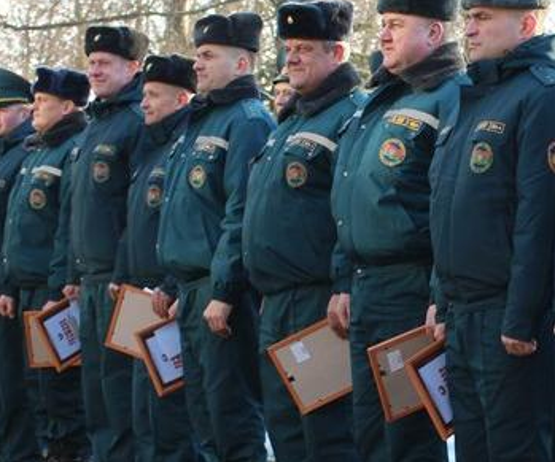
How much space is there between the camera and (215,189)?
8555 mm

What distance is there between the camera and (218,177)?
857 centimetres

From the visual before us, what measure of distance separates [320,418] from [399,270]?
97 centimetres

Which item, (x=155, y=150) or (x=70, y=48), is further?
(x=70, y=48)

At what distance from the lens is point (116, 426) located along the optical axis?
9.37 m

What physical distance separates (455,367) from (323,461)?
1386mm

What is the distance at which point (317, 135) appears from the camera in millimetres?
7804

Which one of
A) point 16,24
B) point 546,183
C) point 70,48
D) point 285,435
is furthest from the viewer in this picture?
point 70,48

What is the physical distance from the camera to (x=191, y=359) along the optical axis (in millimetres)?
8665

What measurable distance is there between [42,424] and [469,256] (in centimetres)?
463

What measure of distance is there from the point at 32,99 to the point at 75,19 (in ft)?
17.2

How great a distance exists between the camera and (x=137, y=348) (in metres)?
8.87

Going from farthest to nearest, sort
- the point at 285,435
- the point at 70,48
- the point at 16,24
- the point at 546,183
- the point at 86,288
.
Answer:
the point at 70,48 > the point at 16,24 > the point at 86,288 > the point at 285,435 > the point at 546,183

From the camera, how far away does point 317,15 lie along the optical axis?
7.88 m

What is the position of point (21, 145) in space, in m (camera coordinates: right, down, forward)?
(-1.62, -0.54, 10.82)

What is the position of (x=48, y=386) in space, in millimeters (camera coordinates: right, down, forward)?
(-1354, 921, 10158)

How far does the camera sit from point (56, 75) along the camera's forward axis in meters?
10.3

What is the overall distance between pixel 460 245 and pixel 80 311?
12.4ft

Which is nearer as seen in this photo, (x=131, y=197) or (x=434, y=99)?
(x=434, y=99)

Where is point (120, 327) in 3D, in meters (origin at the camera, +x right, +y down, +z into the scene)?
(-0.83, 0.51, 9.07)

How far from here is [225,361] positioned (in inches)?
331

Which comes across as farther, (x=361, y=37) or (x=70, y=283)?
(x=361, y=37)

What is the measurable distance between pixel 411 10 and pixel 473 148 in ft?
3.07
